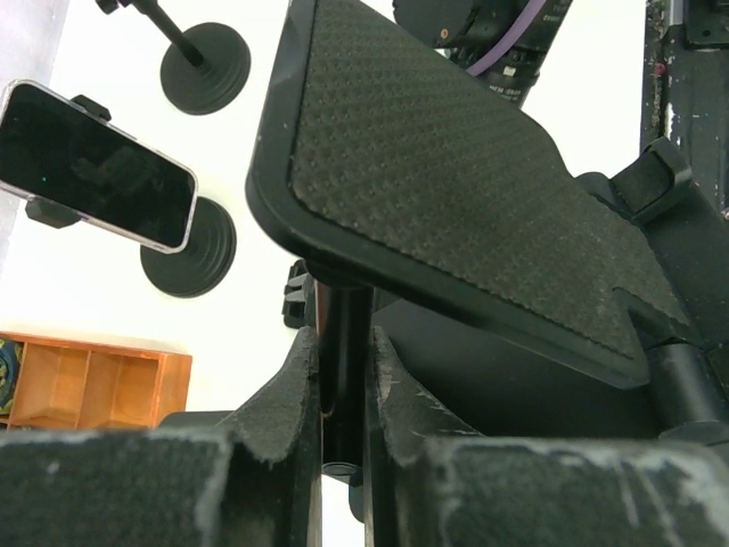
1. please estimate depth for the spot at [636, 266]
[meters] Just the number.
0.099
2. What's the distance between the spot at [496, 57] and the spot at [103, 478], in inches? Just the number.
12.4
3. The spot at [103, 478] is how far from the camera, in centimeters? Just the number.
3.2
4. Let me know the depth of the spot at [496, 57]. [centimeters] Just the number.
29.6
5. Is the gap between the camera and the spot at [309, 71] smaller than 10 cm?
yes
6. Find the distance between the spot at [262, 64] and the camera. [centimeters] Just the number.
55.9
